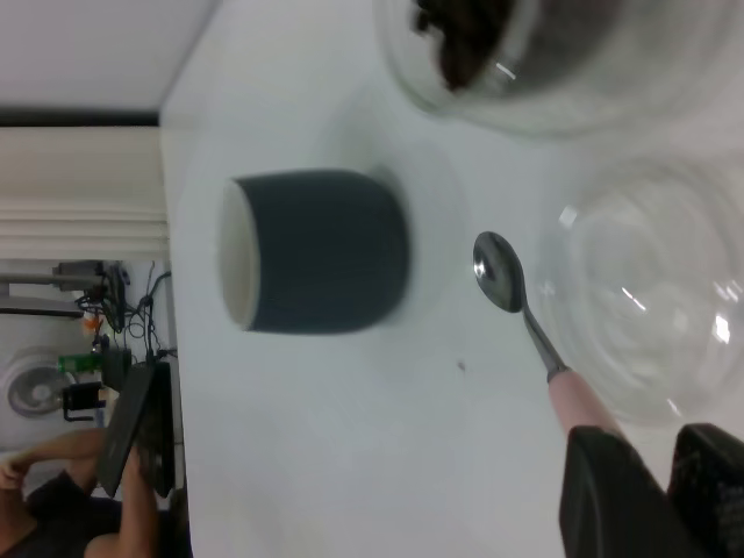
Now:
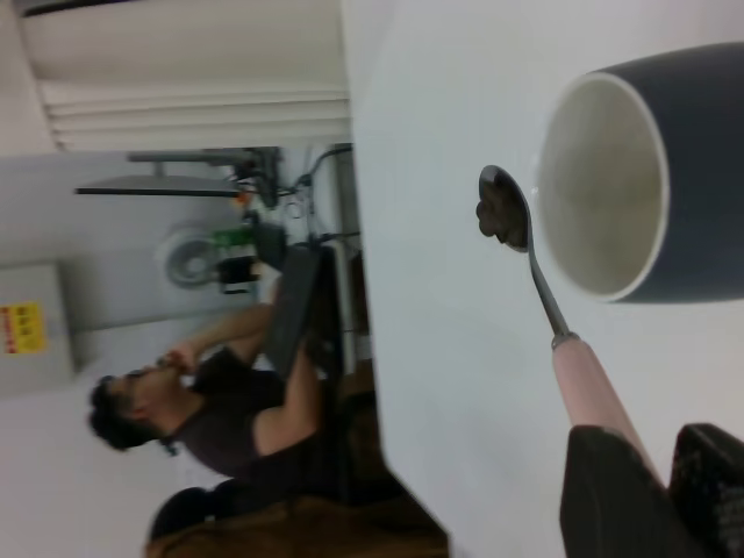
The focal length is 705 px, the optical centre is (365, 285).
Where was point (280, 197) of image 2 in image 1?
[125, 318]
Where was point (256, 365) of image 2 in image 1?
[94, 493]
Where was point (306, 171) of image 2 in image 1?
[147, 292]
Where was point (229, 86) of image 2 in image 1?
[55, 206]
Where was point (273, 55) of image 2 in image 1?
[99, 182]
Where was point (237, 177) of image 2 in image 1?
[86, 300]
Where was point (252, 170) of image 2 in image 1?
[102, 294]
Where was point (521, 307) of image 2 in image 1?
[271, 381]
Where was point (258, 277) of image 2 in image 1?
[104, 403]
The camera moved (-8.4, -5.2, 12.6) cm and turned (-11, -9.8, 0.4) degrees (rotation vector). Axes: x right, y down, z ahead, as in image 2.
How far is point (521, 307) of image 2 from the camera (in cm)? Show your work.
Same point in image 1: (271, 381)
Lens distortion: small
With the camera's turn undone = (271, 381) rotated by (11, 9.8, -0.4) degrees = (393, 245)
Disparity in x = 393 − 521 = -128 px
Pixels from centre = 393 − 365 = 28 px
Depth = (focal length × move right − pixels from centre × move ahead) ÷ disparity = (705 × (-8.4) − 28 × 12.6) ÷ (-128) = (-5922 − 352.8) ÷ (-128) = -6274.8 ÷ (-128) = 49.0 cm
